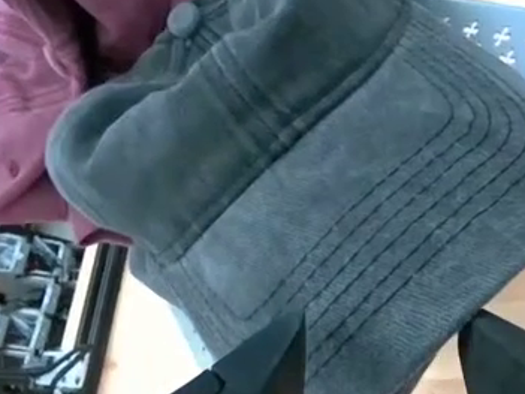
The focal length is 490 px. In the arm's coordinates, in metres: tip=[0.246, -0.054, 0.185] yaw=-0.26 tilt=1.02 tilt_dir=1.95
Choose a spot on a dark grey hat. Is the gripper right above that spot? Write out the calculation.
Dark grey hat: pixel (337, 173)
Where the gripper would land: (382, 328)
Offset right in the image ≈ -0.008 m
Offset up in the image ≈ 0.041 m
Image right, in the arm's axes = (cos(yaw), sin(yaw)) = (cos(-0.26), sin(-0.26)) = (0.966, -0.257)
Image up, in the arm's axes = (-sin(yaw), cos(yaw)) = (0.257, 0.966)
Move = offset right · image right + offset up · image up = -0.008 · (0.966, -0.257) + 0.041 · (0.257, 0.966) = (0.003, 0.042) m
Target = tip + move = (0.246, -0.054) + (0.003, 0.042) = (0.249, -0.012) m
Distance to move = √(0.003² + 0.042²) = 0.042 m
Lined up (within 0.02 m)? 0.042 ≥ 0.02, so no
